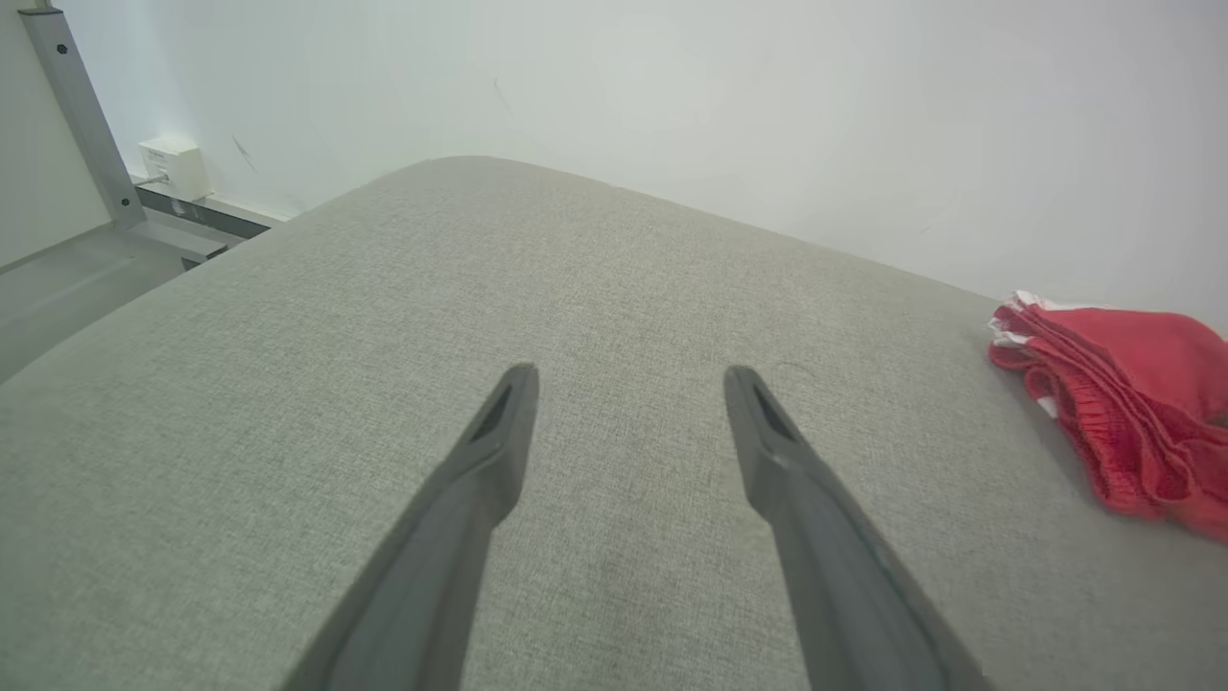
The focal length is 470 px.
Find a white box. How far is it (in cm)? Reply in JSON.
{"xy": [173, 165], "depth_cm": 74.7}
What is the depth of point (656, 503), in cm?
19.3
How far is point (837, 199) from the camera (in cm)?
58.7
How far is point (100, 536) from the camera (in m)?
0.150
